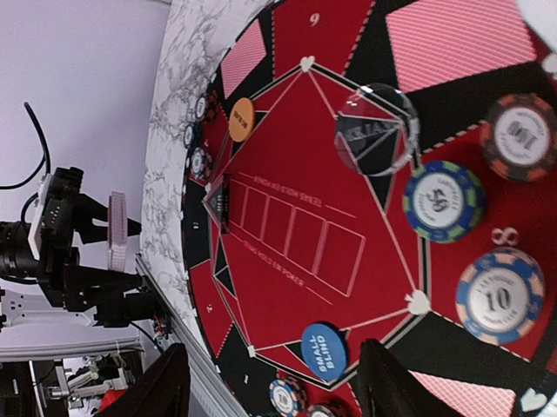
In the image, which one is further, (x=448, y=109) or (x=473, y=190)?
(x=448, y=109)

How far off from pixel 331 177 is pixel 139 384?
0.603ft

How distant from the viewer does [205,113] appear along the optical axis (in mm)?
359

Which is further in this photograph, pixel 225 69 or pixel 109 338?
pixel 109 338

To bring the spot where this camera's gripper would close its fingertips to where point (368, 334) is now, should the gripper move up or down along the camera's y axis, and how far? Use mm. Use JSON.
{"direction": "down", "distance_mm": 35}

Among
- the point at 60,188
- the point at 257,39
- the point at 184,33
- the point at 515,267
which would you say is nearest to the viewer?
the point at 515,267

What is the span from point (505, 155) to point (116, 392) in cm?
100.4

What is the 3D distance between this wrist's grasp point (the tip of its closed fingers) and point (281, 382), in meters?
0.179

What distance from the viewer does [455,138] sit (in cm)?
14.1

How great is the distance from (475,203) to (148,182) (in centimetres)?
66.6

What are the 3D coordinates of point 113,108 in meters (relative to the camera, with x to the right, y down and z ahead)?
(-0.394, -0.245, 0.653)

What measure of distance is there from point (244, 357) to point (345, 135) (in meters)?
0.261

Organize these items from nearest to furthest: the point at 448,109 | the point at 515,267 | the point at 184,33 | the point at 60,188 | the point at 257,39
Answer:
the point at 515,267 → the point at 448,109 → the point at 60,188 → the point at 257,39 → the point at 184,33

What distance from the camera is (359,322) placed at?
0.192 m

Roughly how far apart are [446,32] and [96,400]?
173.3 centimetres

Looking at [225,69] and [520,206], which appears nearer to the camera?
[520,206]

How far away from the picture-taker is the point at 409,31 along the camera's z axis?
0.519 ft

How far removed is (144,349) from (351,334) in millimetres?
785

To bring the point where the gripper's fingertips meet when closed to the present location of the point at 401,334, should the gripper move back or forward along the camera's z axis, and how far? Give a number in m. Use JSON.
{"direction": "forward", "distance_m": 0.071}

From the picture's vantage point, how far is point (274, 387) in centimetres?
24.4

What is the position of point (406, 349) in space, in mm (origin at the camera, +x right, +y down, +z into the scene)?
(85, 90, 160)

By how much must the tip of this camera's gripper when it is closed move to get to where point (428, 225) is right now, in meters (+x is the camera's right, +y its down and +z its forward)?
(0.077, -0.042, 0.042)

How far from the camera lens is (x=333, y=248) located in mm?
214

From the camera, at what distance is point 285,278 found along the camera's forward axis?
257 mm

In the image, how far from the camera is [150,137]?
65.6 cm

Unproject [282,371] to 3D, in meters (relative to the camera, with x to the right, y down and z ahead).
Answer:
(0.010, 0.157, 0.256)

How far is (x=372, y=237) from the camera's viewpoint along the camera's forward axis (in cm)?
18.7
